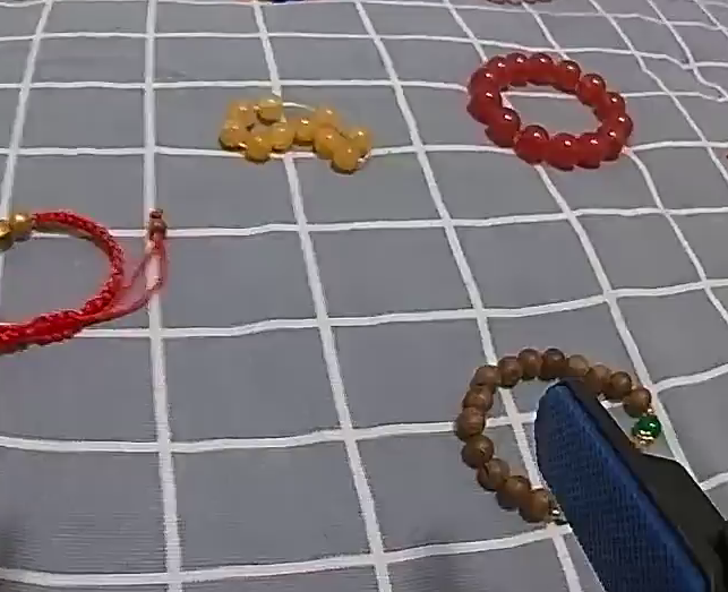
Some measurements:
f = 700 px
the point at 102,7 or the point at 297,272 farther away	The point at 102,7.
camera depth of the point at 637,437	20.0 cm.
depth at the point at 532,518	18.0 cm.
the point at 482,366 range from camera	20.7 cm.
more remote of the point at 274,489 and the point at 17,542	The point at 274,489.
straight-line distance the point at 102,7 to the point at 637,437	28.4 cm.
the point at 482,366 ↔ the point at 532,518 distance	4.9 cm.
distance between the point at 297,272 and the point at 17,542	11.7 cm.
